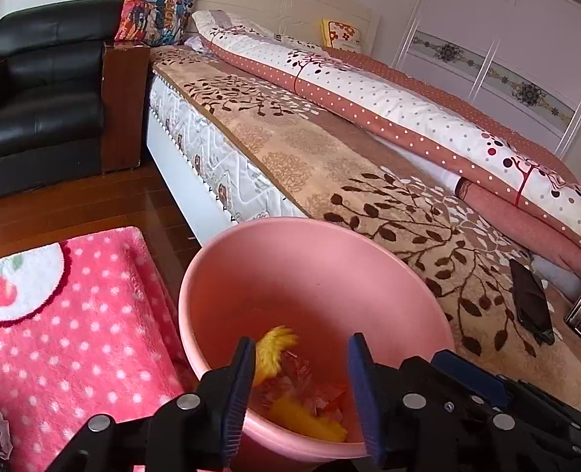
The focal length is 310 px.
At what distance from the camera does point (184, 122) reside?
785 millimetres

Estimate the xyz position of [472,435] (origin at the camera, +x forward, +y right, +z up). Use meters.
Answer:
(0.059, 0.049, -0.053)

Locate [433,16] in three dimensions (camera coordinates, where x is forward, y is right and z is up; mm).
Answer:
(2103, 1286, 2088)

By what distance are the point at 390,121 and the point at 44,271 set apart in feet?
2.010

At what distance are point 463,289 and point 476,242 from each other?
0.122m

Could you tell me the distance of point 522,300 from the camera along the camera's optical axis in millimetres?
318

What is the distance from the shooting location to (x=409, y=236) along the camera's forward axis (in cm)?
37.5

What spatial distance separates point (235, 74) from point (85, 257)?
849mm

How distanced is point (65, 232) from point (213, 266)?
943mm

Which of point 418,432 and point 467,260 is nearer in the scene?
point 418,432

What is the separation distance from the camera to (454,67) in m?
2.128

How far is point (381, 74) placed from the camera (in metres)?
1.434

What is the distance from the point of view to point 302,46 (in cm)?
145.5

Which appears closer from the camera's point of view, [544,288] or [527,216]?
[544,288]

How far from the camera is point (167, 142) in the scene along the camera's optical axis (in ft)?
3.091

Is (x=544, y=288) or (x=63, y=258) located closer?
(x=63, y=258)

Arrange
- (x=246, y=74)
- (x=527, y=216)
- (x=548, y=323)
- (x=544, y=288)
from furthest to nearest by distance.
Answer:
(x=246, y=74), (x=527, y=216), (x=544, y=288), (x=548, y=323)

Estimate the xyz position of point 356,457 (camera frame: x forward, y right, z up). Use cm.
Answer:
(13.7, 3.6, -12.3)

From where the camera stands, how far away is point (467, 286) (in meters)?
0.324

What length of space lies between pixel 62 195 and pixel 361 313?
1.203m

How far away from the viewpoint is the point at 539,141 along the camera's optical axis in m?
1.698

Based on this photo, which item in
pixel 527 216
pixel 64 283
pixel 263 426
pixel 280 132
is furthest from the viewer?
pixel 280 132

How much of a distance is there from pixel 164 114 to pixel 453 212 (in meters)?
0.918
